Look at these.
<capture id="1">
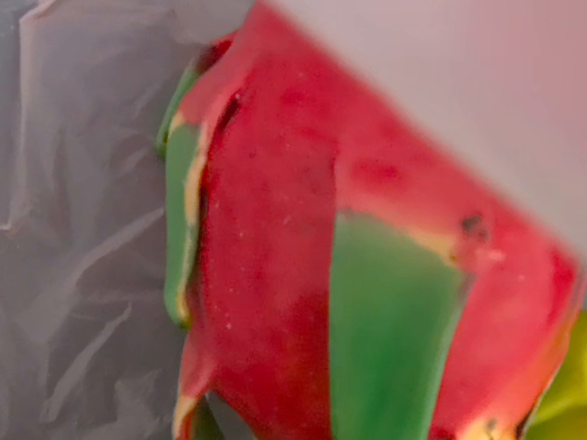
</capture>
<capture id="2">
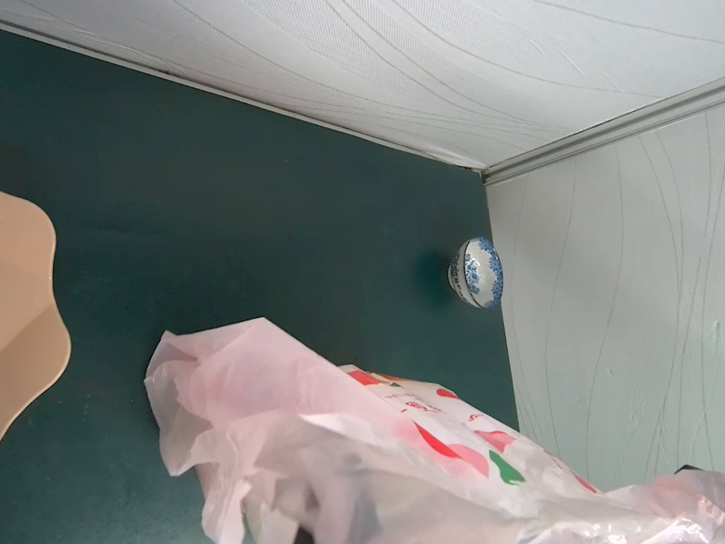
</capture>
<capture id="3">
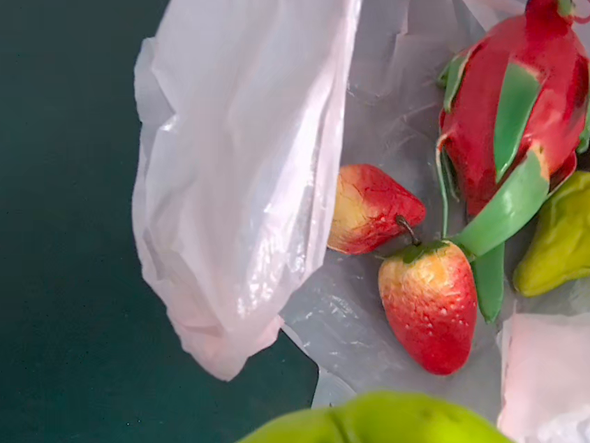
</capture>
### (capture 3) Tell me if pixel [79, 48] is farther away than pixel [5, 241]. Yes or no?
Yes

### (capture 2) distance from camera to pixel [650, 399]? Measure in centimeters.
Around 67.3 cm

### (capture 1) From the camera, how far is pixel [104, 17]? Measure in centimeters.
Around 17.5 cm

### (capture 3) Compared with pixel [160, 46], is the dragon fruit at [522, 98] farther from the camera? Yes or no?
Yes

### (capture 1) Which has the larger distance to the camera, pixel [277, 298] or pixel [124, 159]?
Pixel [124, 159]

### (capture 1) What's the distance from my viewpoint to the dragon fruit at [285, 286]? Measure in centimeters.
Around 10.4 cm

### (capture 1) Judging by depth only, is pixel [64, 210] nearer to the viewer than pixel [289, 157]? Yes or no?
No

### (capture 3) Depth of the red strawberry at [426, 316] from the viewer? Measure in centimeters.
Around 24.9 cm

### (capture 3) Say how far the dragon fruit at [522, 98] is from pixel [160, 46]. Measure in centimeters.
Around 19.1 cm

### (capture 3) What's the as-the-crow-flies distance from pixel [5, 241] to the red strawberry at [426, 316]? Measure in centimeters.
Around 22.8 cm

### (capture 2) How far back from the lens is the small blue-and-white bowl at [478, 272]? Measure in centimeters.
Around 70.5 cm

